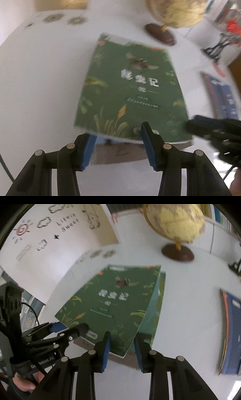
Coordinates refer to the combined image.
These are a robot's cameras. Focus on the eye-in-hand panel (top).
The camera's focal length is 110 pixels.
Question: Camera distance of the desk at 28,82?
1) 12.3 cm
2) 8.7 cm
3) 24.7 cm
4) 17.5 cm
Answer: 4)

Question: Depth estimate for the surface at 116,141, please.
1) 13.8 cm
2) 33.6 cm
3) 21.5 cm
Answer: 1)

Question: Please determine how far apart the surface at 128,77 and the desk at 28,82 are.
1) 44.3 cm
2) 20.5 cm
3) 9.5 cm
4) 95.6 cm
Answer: 2)

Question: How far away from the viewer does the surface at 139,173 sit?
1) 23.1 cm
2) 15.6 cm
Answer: 2)

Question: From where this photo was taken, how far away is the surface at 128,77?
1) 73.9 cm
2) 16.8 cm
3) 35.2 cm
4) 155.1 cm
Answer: 2)

